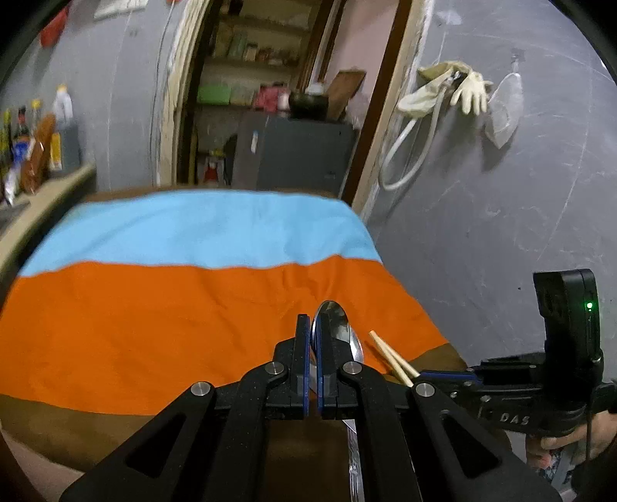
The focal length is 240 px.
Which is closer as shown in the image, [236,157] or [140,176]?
[140,176]

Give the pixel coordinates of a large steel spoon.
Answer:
(332, 317)

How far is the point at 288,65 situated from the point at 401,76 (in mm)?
1322

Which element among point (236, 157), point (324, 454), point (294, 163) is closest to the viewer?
point (324, 454)

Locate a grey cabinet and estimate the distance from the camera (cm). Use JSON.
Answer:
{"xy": [293, 151], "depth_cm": 100.9}

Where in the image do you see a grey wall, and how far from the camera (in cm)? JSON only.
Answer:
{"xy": [482, 216], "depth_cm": 56.3}

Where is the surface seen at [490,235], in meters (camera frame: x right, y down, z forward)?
(0.531, -0.073, 0.544)

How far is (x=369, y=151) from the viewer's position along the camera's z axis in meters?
0.81

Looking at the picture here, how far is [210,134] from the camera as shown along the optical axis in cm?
152.3

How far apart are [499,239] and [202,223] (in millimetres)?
721

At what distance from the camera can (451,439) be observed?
4.7 cm

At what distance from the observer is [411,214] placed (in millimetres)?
833

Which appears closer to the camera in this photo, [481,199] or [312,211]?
[312,211]

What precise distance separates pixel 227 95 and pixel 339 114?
0.90 meters

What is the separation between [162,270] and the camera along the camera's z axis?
0.20 m

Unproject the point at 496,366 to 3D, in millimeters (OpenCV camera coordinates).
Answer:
(169, 95, 148)

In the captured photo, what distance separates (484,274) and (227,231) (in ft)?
2.28

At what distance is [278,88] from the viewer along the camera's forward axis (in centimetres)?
131.4

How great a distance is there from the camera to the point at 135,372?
0.397 feet

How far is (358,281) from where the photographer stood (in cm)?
27.7
